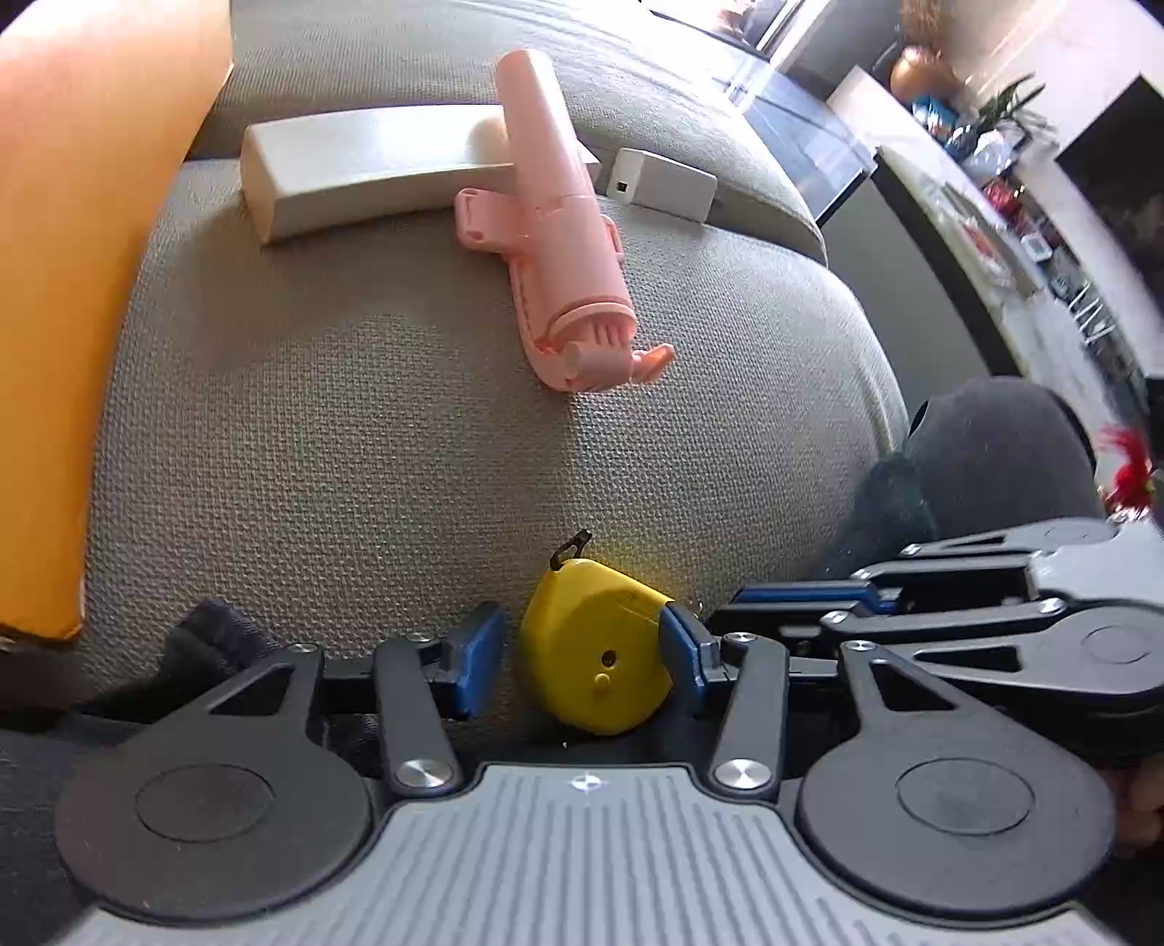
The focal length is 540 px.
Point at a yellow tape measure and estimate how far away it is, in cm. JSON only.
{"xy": [588, 635], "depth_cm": 13.4}
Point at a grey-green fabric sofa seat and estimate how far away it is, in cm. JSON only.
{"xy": [333, 442], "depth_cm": 14.4}
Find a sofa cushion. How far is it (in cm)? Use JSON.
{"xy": [305, 80], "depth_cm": 18.9}
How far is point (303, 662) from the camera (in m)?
0.083
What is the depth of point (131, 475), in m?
0.113
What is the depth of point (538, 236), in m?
0.170
